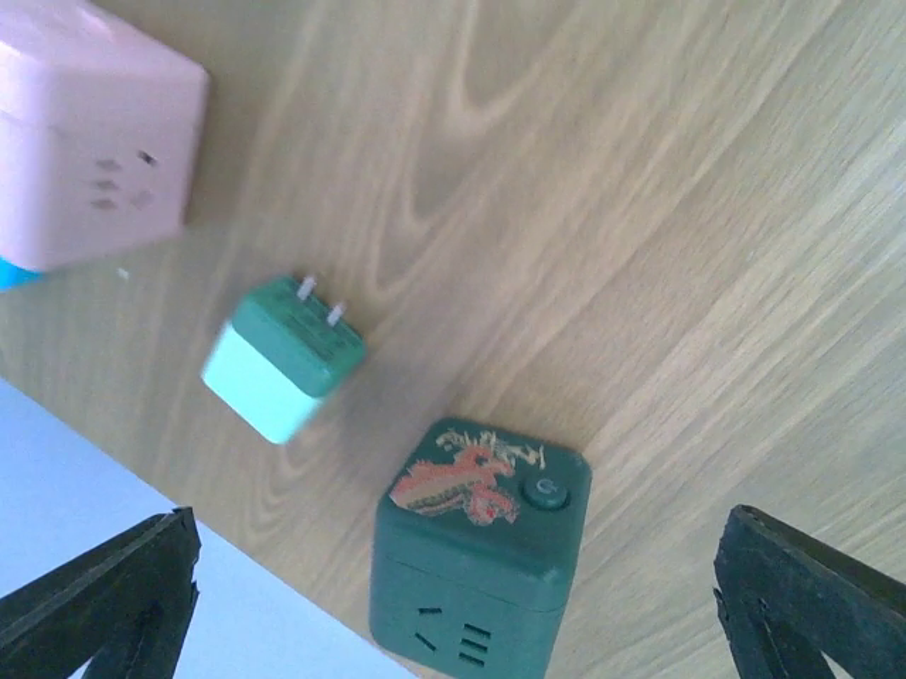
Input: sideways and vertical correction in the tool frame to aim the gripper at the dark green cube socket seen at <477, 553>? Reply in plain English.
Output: The alignment correction needed for the dark green cube socket seen at <477, 553> in the tool frame is 6 mm to the right and 39 mm down.
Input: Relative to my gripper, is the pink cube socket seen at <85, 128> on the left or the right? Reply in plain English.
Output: To grasp the pink cube socket seen at <85, 128>, the jaws have to slide left.
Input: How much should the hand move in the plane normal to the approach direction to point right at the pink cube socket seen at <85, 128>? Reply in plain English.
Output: To line the gripper up with the pink cube socket seen at <85, 128> in its own frame, it should move 97 mm to the left and 61 mm up.
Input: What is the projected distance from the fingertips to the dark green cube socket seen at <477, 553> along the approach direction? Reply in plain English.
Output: Along where the gripper points, the separation between its tips and the dark green cube socket seen at <477, 553> is 35 mm.
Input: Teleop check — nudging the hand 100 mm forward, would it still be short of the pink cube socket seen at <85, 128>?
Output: no
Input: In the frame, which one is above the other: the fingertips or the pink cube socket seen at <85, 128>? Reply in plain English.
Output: In the frame, the pink cube socket seen at <85, 128> is above the fingertips.
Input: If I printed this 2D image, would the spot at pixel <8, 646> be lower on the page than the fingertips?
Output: Yes.
